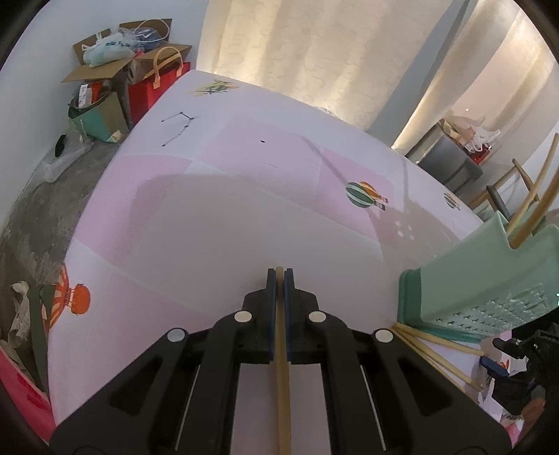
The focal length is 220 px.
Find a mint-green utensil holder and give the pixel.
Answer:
[489,280]

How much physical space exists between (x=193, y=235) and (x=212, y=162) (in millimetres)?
72

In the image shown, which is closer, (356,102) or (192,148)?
(192,148)

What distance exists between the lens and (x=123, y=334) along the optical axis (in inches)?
3.49

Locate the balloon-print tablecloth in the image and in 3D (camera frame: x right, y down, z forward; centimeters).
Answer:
[195,216], at (-6.0, -0.4, 14.5)

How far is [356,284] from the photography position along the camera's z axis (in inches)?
6.09

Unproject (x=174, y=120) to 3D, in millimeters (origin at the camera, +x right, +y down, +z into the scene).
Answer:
(-115, -110, 194)

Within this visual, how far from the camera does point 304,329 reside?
2.89 inches

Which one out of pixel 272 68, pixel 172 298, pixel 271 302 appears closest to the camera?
pixel 271 302

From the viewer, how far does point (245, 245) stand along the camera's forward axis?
145 millimetres

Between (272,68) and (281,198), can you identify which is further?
(272,68)

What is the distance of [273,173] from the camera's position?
0.19 m

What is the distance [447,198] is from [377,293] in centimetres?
28.3

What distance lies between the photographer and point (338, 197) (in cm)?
19.9

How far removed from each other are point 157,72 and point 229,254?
3.084 ft

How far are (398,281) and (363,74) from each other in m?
1.13

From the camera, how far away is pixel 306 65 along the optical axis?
0.92 meters

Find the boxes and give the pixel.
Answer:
(115, 67)

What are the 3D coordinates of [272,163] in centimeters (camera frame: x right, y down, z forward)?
(-0.6, -5.5, 19.6)

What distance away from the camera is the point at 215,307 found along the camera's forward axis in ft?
0.39
